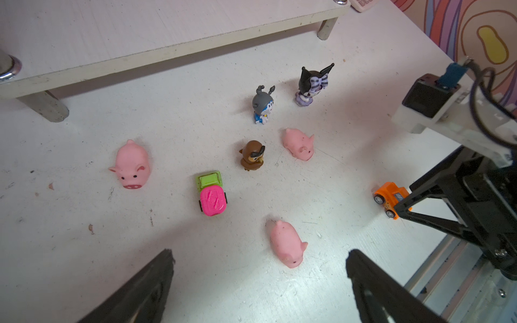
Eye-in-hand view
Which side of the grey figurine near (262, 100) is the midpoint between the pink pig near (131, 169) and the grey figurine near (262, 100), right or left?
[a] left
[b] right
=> [a] left
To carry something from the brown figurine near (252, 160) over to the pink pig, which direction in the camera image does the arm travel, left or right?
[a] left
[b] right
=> [a] left
